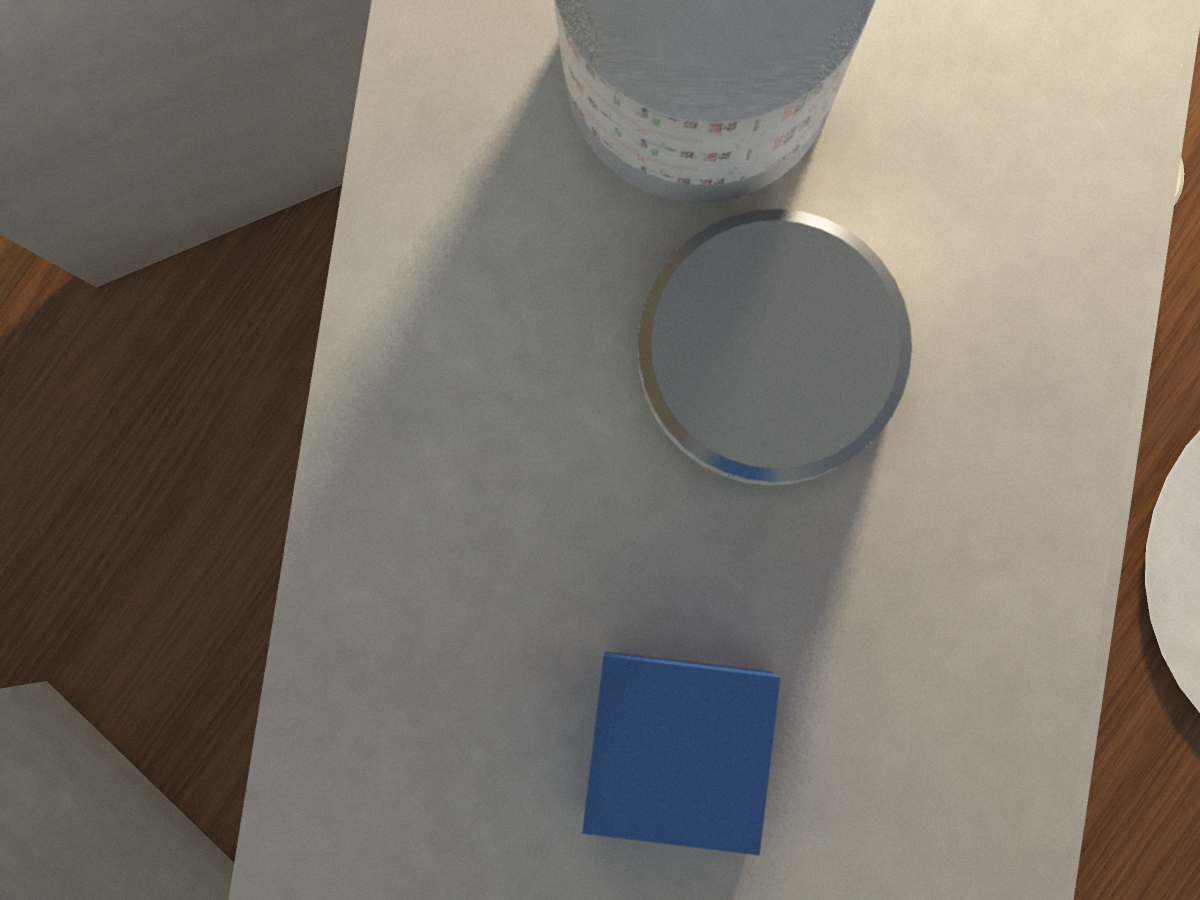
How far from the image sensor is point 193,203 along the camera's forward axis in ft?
4.509

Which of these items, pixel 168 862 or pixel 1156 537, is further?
pixel 1156 537

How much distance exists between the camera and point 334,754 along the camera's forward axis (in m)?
0.871

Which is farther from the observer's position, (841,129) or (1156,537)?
(1156,537)

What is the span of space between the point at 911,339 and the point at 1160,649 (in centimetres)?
65.5

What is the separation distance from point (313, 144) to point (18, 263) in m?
0.821

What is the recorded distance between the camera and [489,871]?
2.849 ft

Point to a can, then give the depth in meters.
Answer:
(774,346), 0.840 meters

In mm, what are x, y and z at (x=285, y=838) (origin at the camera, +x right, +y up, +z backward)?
(-101, -124, -870)

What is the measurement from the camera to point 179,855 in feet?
4.522

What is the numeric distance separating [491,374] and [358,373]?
4.3 centimetres

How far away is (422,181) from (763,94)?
0.696 feet

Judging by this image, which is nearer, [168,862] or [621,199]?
[621,199]

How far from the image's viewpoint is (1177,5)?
2.884 ft

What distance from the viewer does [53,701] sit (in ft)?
4.748

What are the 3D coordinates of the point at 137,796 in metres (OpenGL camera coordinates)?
(-0.241, -0.180, -1.416)

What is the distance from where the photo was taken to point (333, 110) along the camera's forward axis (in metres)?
1.296

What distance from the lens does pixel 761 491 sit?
87.3 centimetres
